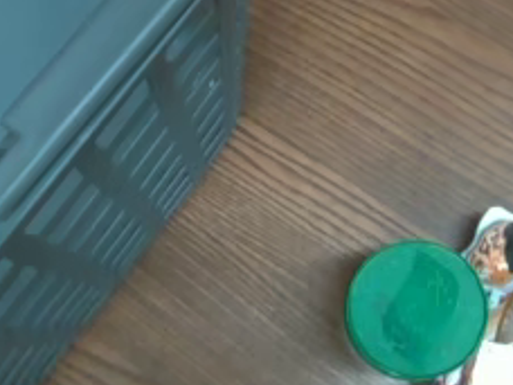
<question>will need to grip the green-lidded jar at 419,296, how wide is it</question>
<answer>6.6 cm</answer>
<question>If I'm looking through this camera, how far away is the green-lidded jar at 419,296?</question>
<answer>34.4 cm</answer>
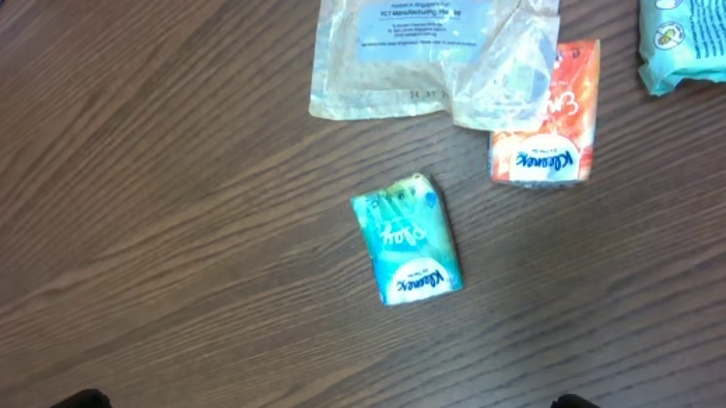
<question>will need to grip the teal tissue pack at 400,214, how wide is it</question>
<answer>4.9 cm</answer>
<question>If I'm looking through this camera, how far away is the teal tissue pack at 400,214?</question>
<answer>27.0 cm</answer>
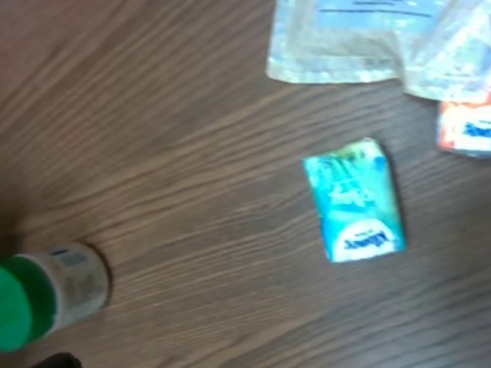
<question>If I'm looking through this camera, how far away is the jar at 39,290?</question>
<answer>31.3 cm</answer>
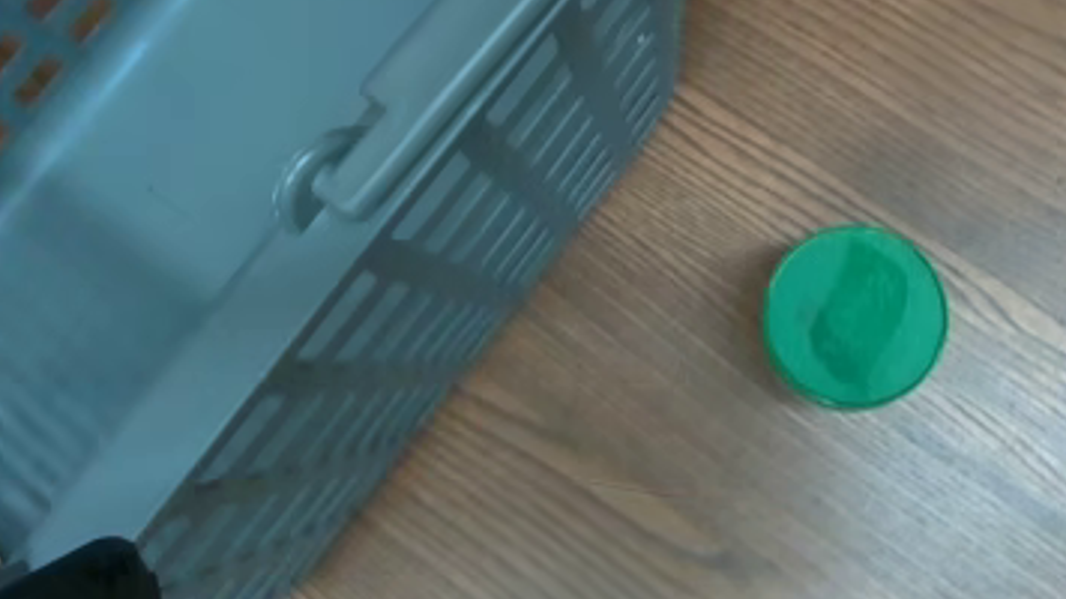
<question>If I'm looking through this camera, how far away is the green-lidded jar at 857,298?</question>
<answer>34.8 cm</answer>
